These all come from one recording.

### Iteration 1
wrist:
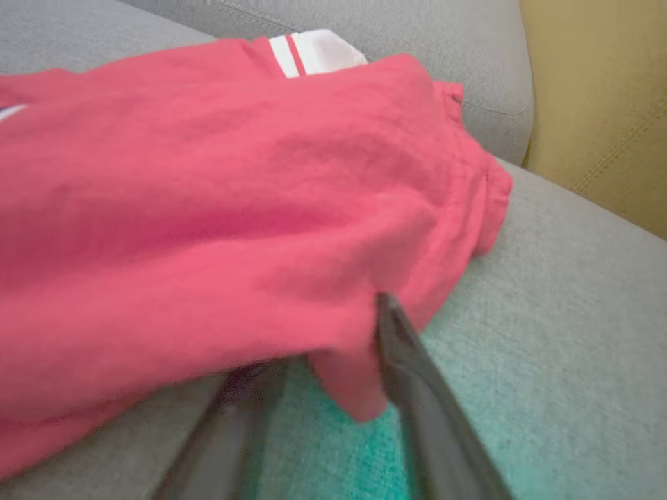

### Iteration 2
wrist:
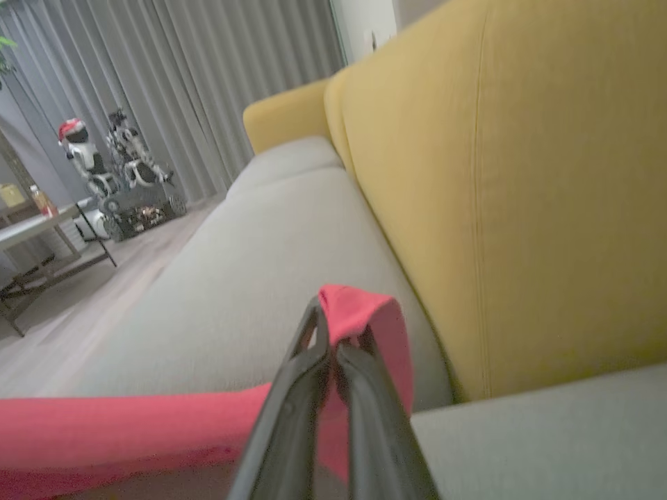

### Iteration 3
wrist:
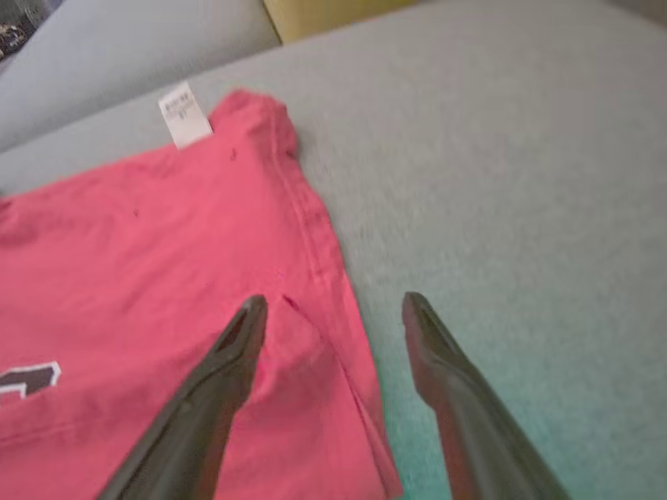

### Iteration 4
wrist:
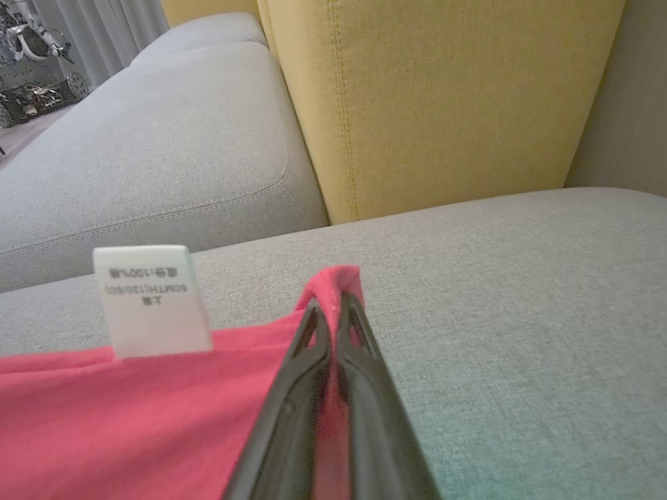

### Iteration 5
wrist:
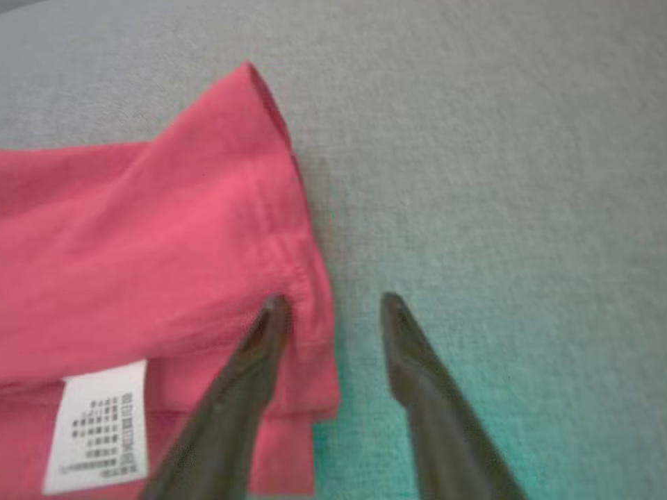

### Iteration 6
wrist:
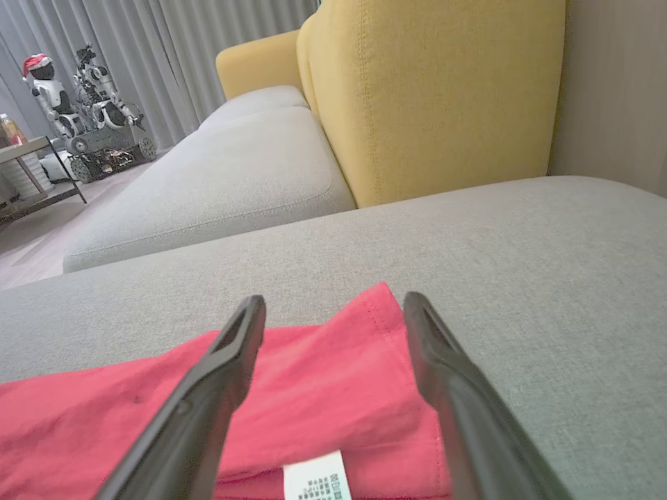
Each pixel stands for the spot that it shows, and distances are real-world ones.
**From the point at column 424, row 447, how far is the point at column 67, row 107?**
Approx. 398.7 centimetres

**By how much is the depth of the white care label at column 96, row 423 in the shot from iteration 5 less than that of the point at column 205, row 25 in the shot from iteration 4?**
171.4 centimetres

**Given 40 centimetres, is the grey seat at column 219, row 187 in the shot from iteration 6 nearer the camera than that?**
No

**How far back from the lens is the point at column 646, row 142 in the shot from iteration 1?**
Approx. 31.2 centimetres

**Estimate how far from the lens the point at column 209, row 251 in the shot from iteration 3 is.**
Approx. 18.0 centimetres

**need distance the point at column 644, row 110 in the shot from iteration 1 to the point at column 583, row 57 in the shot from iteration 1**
Approx. 14.2 centimetres

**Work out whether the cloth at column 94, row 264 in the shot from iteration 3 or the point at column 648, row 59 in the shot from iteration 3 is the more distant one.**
The point at column 648, row 59 in the shot from iteration 3

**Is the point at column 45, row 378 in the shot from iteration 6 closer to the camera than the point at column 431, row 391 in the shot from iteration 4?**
No

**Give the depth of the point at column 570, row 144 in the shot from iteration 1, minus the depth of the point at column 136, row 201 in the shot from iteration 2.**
-255.6 centimetres

